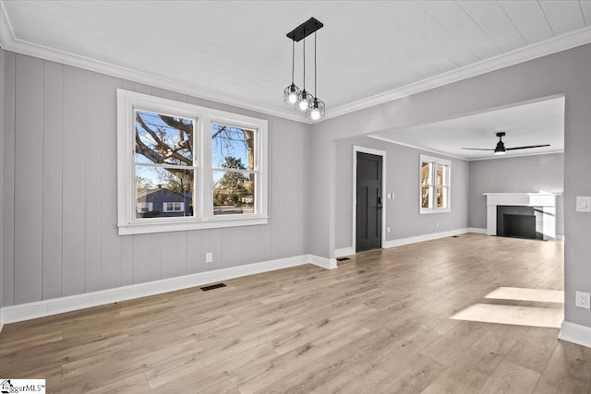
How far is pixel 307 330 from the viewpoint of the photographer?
254cm

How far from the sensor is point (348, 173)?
5.81 meters

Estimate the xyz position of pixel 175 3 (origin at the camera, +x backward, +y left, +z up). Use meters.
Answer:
(-2.08, 0.89, 1.44)

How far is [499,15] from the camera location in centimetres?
218

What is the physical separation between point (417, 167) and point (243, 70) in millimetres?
5850

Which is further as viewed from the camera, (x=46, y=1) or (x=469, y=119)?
(x=469, y=119)

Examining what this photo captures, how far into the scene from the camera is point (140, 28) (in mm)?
2396

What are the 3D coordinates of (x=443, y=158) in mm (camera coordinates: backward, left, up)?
(-8500, -4504, 1179)

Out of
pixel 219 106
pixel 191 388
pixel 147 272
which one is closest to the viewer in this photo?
pixel 191 388

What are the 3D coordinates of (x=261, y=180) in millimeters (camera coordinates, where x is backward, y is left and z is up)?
(-4438, 535, 264)

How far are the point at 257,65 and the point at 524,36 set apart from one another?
2488 millimetres

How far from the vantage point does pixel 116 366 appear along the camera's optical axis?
2006mm

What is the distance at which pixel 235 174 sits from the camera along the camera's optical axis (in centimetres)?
426

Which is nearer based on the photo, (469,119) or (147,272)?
(147,272)

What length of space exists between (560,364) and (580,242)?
1.02 m

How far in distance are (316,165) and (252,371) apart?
3.59 metres

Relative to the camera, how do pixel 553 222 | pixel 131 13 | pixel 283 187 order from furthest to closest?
pixel 553 222 → pixel 283 187 → pixel 131 13

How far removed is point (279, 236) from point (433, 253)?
354 centimetres

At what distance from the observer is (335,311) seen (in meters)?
2.97

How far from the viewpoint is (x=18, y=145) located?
265 centimetres

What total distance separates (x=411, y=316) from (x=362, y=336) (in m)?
0.74

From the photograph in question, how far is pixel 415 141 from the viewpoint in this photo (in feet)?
22.3

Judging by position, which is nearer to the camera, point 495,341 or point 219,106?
point 495,341
